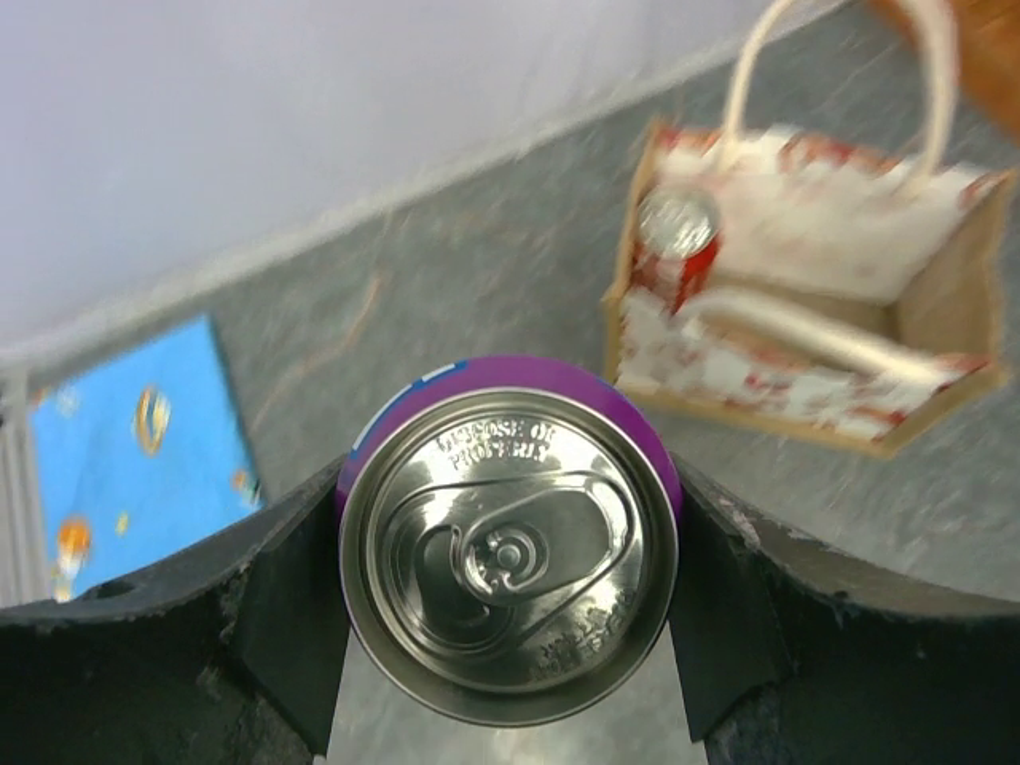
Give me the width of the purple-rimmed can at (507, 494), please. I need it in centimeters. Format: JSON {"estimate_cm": 5.3}
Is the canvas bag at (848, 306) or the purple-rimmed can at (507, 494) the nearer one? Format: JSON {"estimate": "purple-rimmed can"}
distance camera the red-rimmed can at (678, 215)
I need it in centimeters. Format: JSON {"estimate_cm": 41.4}
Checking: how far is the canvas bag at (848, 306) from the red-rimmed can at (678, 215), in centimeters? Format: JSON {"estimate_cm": 18.0}
